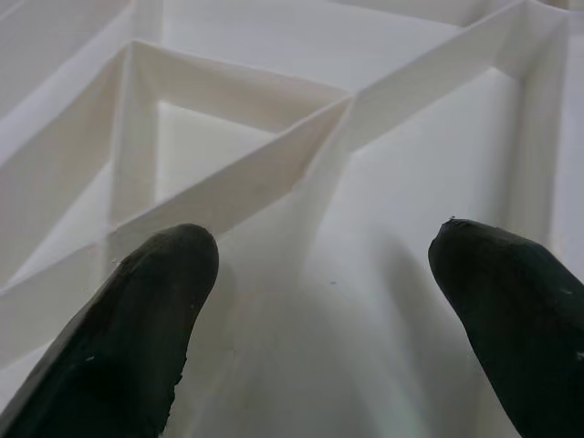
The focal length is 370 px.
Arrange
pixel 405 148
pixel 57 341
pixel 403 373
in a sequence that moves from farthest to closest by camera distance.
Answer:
1. pixel 405 148
2. pixel 403 373
3. pixel 57 341

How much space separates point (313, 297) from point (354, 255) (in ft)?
0.074

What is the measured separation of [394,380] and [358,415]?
0.051 feet

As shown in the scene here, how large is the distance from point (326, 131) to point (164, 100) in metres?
0.087

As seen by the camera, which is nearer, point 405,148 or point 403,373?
point 403,373

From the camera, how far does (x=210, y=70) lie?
0.160m

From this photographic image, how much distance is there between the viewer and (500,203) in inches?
5.67

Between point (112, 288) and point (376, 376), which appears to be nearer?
point (112, 288)

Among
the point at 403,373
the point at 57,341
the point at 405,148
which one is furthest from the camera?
the point at 405,148

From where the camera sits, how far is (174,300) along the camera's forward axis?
75mm

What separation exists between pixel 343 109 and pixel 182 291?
0.100 metres

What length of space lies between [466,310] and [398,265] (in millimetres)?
48

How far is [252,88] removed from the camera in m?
0.157

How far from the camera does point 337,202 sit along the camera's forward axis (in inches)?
5.96

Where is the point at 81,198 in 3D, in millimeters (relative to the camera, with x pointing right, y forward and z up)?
(-92, 157, 9)

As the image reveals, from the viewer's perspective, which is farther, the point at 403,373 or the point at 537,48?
the point at 537,48

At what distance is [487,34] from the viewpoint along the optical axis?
16.6cm

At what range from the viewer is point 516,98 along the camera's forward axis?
174mm

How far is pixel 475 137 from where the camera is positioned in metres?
0.165

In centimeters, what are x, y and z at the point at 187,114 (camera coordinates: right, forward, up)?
(-5.4, 18.1, 5.1)

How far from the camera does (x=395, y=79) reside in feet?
0.509

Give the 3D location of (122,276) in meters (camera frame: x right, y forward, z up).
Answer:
(-0.032, 0.068, -0.011)
